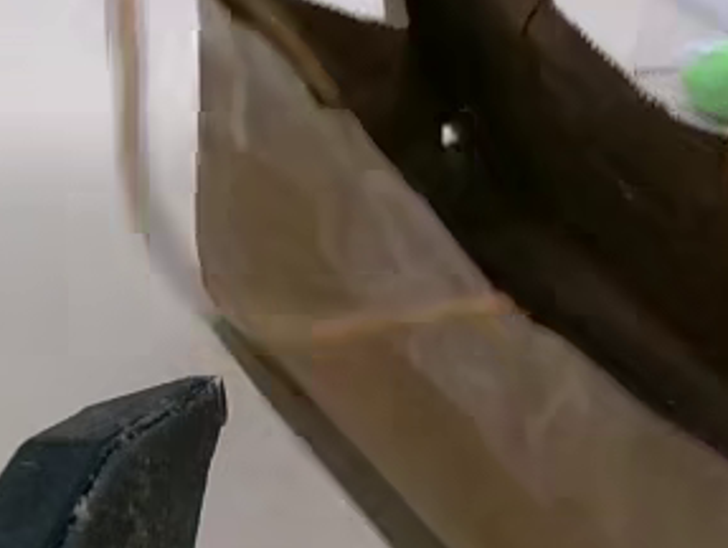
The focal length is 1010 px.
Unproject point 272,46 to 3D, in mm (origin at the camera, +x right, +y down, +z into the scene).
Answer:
(-20, -51, 230)

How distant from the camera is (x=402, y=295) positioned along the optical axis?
0.772 feet

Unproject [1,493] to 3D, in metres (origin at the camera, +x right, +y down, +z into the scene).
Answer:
(-0.026, 0.016, 0.074)

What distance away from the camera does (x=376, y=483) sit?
0.286 metres

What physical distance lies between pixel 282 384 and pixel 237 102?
0.101 metres

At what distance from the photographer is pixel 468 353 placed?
8.95 inches

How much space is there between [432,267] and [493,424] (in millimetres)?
39

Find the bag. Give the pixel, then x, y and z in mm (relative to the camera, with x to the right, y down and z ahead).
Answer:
[526, 391], at (36, 27, 221)

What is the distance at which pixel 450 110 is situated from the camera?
29.4cm

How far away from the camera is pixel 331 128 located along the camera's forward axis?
233mm

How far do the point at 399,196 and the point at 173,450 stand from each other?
0.478ft

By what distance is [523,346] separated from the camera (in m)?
0.221

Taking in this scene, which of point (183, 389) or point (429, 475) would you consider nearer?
point (183, 389)

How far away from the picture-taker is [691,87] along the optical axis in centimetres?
58.9

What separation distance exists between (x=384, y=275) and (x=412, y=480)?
0.058 m

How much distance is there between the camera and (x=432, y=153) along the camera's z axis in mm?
296

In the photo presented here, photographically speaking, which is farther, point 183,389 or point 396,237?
point 396,237
